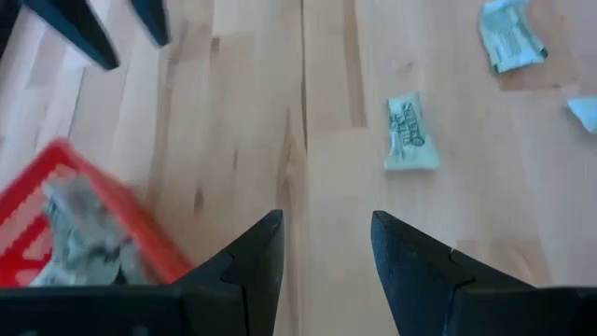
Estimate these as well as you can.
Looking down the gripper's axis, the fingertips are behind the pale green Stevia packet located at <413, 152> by 0.081 metres.
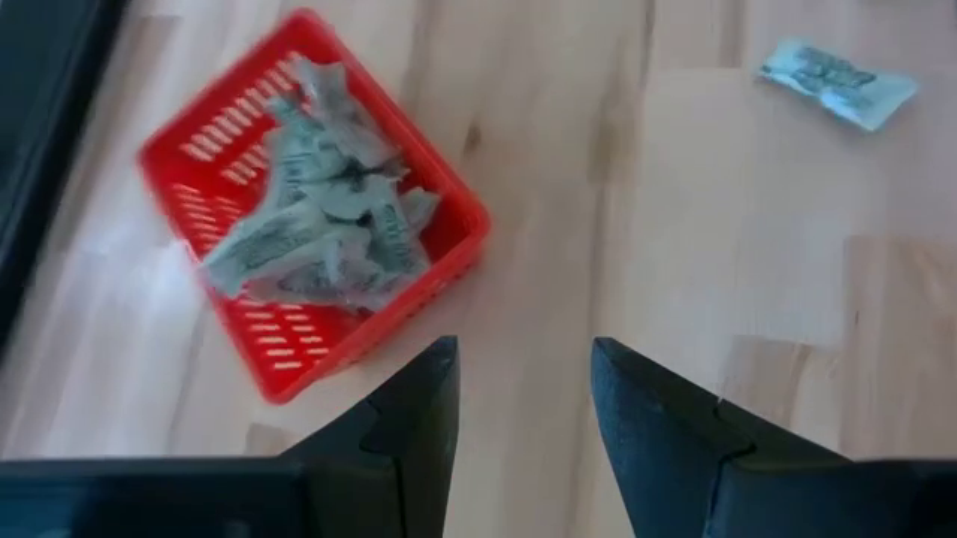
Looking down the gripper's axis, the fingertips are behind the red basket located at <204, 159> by 0.158 metres.
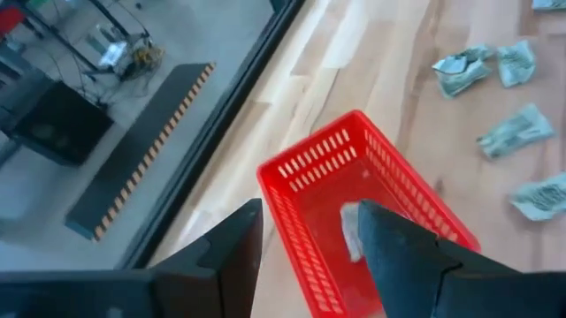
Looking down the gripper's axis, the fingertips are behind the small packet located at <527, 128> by 0.143 metres.
